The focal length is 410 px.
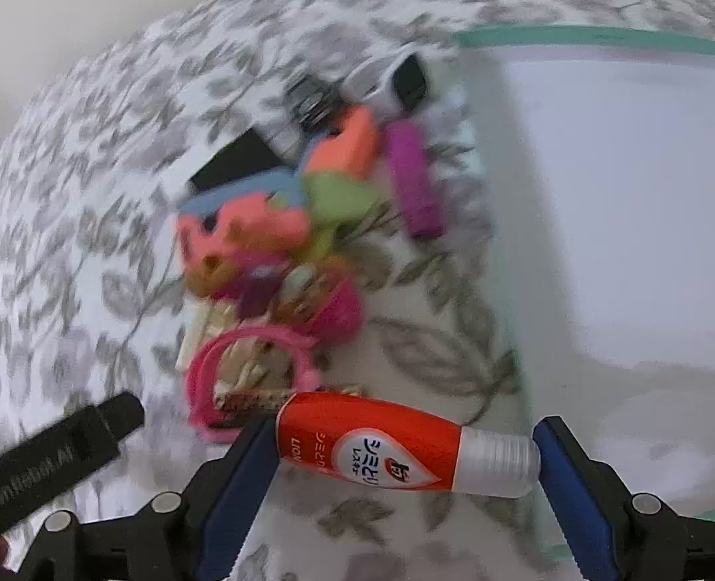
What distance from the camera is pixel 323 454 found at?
10.5cm

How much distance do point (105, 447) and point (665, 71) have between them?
0.382m

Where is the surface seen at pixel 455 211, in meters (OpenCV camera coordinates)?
(0.050, -0.042, 0.207)

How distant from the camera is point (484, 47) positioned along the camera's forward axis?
23.0 cm

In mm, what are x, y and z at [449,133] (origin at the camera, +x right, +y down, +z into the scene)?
(53, -94, 228)

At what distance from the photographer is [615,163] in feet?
0.622

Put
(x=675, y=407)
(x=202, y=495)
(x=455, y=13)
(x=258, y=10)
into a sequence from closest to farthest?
(x=202, y=495)
(x=675, y=407)
(x=455, y=13)
(x=258, y=10)

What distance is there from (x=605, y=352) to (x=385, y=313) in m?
0.105

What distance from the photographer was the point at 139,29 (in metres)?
0.476

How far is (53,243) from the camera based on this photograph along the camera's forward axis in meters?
0.307

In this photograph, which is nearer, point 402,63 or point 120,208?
point 402,63

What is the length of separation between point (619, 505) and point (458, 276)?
0.140 metres

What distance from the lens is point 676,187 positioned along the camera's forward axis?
0.571 ft

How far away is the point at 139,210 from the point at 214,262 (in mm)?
148

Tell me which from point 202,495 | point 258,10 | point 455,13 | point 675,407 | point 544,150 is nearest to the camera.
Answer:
point 202,495

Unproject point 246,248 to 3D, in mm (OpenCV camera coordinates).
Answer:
(-51, -20, 184)

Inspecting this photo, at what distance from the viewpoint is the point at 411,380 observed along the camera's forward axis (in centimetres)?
18.0

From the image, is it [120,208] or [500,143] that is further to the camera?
[120,208]

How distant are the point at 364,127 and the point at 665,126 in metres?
0.189

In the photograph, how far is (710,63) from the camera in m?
0.191

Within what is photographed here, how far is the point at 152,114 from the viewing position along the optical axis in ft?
1.097

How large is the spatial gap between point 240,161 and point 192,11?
1.351 feet

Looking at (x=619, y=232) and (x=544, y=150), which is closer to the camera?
(x=619, y=232)
